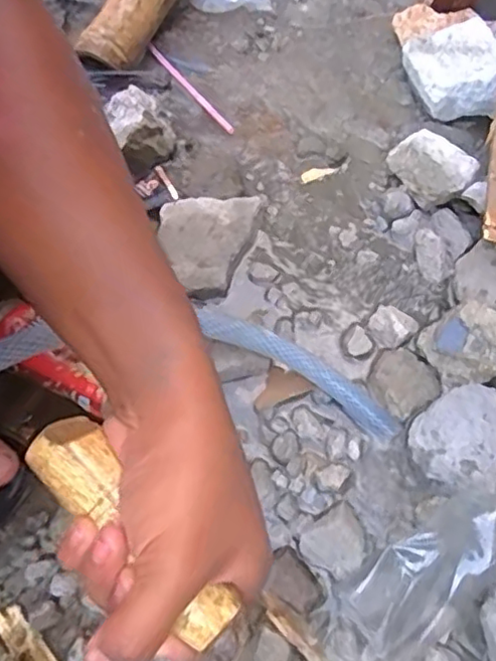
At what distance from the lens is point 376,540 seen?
0.472m

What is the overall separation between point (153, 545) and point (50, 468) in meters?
0.066

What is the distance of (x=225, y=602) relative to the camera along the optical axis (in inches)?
10.81

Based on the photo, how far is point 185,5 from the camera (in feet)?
2.583

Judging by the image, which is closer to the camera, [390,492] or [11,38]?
[11,38]

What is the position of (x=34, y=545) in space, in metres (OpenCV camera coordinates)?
(-0.149, 0.150, 0.490)

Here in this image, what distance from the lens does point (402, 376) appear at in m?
0.521

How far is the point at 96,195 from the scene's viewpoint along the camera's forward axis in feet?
0.938

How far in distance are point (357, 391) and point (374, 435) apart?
0.038 meters

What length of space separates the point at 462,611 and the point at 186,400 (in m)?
0.303

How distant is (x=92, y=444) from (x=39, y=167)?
4.93 inches

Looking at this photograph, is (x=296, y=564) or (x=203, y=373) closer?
(x=203, y=373)

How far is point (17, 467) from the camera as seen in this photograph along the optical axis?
46.6 centimetres

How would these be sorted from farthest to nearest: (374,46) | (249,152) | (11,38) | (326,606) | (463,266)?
(374,46), (249,152), (463,266), (326,606), (11,38)

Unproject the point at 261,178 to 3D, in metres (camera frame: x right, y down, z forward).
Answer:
(0.015, -0.159, 0.629)

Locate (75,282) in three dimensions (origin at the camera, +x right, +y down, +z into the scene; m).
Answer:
(-0.075, -0.023, 0.288)

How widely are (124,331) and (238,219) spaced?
31.8 cm

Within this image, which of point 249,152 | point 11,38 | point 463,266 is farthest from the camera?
point 249,152

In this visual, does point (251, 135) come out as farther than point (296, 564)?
Yes

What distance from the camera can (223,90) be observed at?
720 mm

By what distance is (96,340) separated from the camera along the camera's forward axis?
0.290m

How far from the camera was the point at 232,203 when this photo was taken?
590 mm

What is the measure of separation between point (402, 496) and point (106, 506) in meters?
0.283
